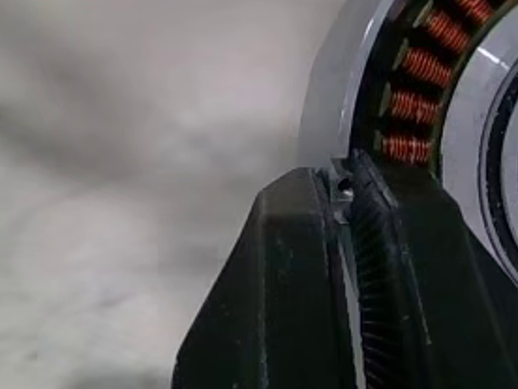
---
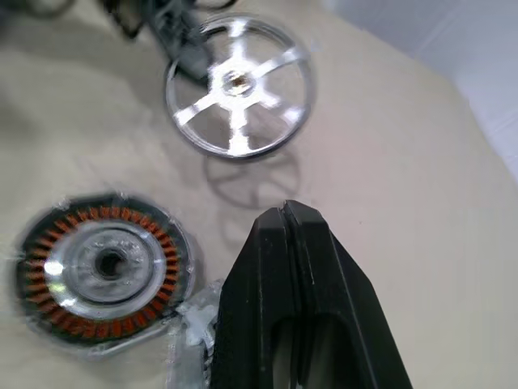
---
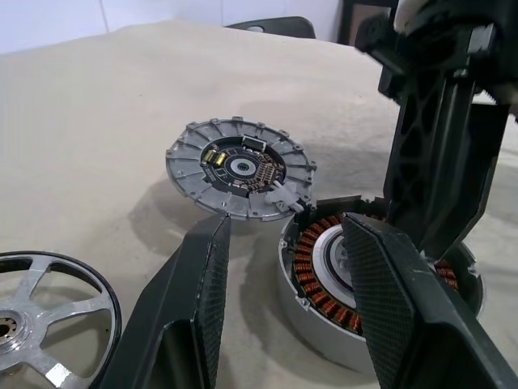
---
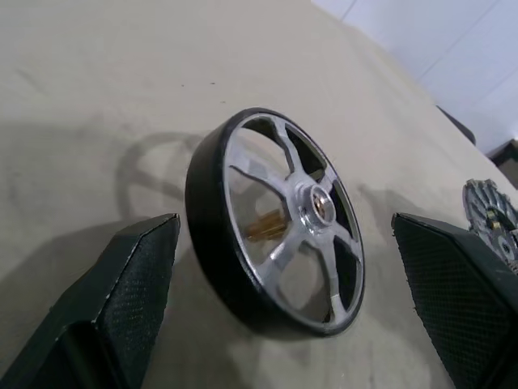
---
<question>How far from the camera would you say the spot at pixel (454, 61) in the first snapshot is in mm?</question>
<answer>I'd estimate 108 mm.</answer>
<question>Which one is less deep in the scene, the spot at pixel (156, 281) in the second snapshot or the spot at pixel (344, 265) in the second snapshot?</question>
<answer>It's the spot at pixel (344, 265) in the second snapshot.</answer>
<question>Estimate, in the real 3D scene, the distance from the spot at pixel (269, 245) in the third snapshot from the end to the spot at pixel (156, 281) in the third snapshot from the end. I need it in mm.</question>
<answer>About 138 mm apart.</answer>
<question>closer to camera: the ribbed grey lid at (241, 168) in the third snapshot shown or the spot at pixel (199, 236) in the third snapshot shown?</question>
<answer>The spot at pixel (199, 236) in the third snapshot shown is closest.</answer>
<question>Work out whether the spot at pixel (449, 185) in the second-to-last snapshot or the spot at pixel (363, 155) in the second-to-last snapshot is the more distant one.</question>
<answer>The spot at pixel (363, 155) in the second-to-last snapshot is more distant.</answer>
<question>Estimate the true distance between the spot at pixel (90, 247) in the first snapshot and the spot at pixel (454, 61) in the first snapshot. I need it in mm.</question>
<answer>65 mm</answer>
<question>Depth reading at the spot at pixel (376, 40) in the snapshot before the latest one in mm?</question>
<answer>I'd say 113 mm.</answer>
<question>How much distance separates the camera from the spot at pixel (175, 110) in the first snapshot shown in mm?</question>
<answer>Approximately 124 mm.</answer>
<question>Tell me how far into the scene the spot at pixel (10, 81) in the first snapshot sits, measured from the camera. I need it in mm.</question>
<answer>Depth: 117 mm.</answer>
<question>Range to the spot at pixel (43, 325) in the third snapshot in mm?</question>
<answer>119 mm.</answer>
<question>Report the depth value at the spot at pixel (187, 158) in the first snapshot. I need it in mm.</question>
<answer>I'd estimate 125 mm.</answer>
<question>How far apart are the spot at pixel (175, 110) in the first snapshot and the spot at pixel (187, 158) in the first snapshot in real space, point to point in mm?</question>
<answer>It's about 8 mm.</answer>
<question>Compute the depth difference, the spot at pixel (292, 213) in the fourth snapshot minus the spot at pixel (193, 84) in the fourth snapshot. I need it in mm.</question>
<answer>That's about -70 mm.</answer>
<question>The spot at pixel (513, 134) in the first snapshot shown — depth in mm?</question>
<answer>The spot at pixel (513, 134) in the first snapshot shown sits about 111 mm away.</answer>
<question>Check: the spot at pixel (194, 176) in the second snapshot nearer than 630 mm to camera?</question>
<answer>Yes</answer>
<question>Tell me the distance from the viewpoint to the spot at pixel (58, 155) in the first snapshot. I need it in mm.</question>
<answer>Depth: 120 mm.</answer>
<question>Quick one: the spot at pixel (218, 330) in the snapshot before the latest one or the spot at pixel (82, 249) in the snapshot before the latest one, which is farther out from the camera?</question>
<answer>The spot at pixel (82, 249) in the snapshot before the latest one is more distant.</answer>
